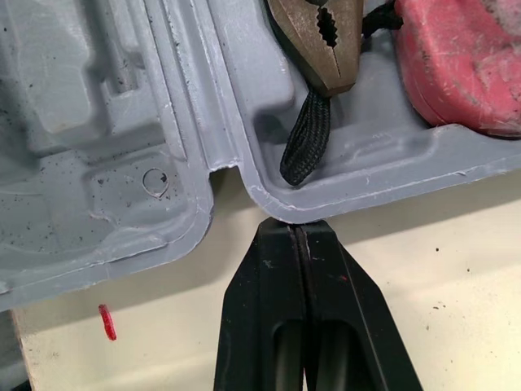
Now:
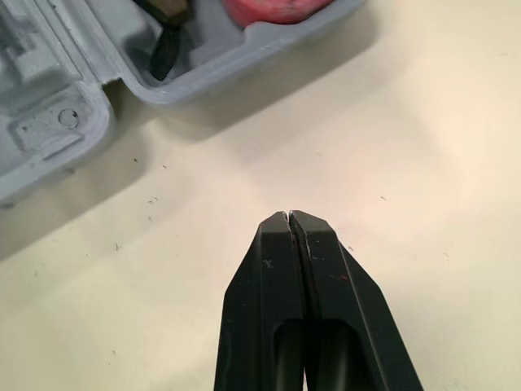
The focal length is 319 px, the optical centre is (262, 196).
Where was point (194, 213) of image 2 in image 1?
[474, 333]
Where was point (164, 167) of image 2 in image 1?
[461, 262]
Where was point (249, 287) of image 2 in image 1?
on the gripper
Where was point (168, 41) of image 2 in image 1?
moved
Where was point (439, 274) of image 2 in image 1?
out of view
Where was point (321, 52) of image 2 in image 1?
out of view
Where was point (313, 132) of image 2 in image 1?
out of view
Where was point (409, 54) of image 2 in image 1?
out of view
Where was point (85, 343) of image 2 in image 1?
out of view
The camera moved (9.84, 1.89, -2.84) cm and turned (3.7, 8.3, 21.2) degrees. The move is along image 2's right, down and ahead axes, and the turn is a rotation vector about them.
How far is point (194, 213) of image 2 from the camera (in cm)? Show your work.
In image 1: (474, 333)
Lens distortion: small
Corrected for the turn = (474, 333) rotated by (-3.7, -8.3, -21.2) degrees = (452, 271)
Disparity in x = 452 - 194 = 258 px
Pixels from centre = 452 - 262 = 190 px
Depth = (focal length * move right - pixels from centre * move ahead) / disparity = (319 * 9.84 - 190 * (-2.84)) / 258 = (3138.96 - (-539.6)) / 258 = 3678.56 / 258 = 14.3 cm
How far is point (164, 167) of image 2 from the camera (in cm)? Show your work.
In image 1: (461, 262)
Lens distortion: small
Corrected for the turn = (461, 262) rotated by (-3.7, -8.3, -21.2) degrees = (417, 214)
Disparity in x = 417 - 164 = 253 px
Pixels from centre = 417 - 262 = 155 px
Depth = (focal length * move right - pixels from centre * move ahead) / disparity = (319 * 9.84 - 155 * (-2.84)) / 253 = (3138.96 - (-440.2)) / 253 = 3579.16 / 253 = 14.1 cm
